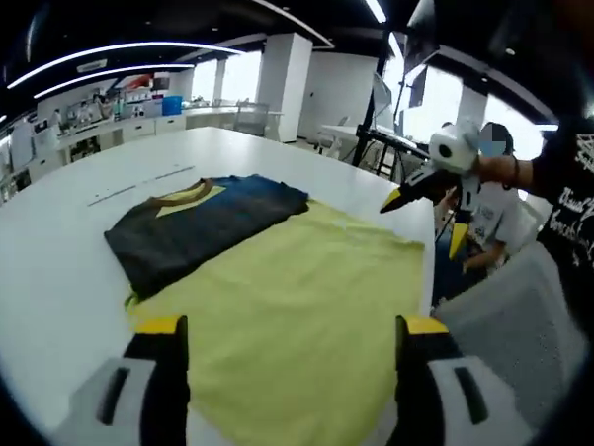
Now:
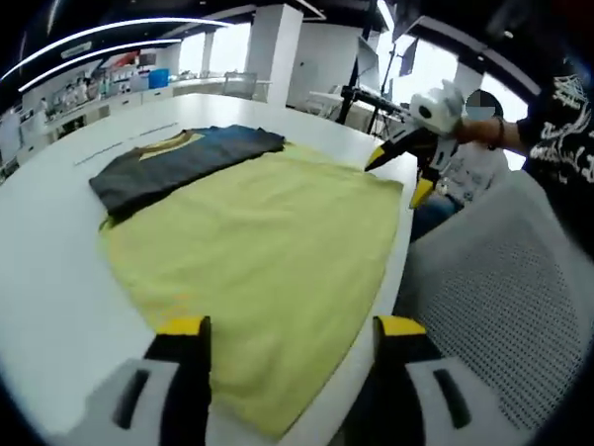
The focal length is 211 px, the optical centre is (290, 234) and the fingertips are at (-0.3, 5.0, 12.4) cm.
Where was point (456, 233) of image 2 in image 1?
[477, 303]
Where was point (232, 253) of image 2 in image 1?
[269, 344]
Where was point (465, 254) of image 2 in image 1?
[484, 321]
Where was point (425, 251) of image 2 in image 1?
[447, 317]
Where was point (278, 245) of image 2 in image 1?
[312, 333]
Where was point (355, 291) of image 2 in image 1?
[382, 370]
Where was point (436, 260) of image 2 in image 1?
[458, 326]
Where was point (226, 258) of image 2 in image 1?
[264, 349]
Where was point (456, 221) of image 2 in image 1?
[476, 292]
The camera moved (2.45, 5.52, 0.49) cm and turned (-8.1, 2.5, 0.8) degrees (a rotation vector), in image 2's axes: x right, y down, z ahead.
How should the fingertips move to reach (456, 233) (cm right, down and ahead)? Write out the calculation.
Same point in image 1: (477, 303)
Lens distortion: too large to triangulate
Depth ≈ 17.1 cm
Right of the camera ≈ 17.4 cm
Down from the camera ≈ -0.1 cm
Offset = (right, down, depth) − fingertips = (17.4, -0.1, 17.1) − (-0.3, 5.0, 12.4) = (17.7, -5.1, 4.7) cm
Would the fingertips close on that exact spot? no
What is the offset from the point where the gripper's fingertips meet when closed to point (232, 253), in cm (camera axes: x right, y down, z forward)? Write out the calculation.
Same point in image 1: (269, 344)
Lens distortion: too large to triangulate
Depth ≈ 17.3 cm
Right of the camera ≈ -4.9 cm
Down from the camera ≈ 1.6 cm
Offset = (right, down, depth) − fingertips = (-4.9, 1.6, 17.3) − (-0.3, 5.0, 12.4) = (-4.6, -3.4, 4.9) cm
Would the fingertips close on that exact spot? no
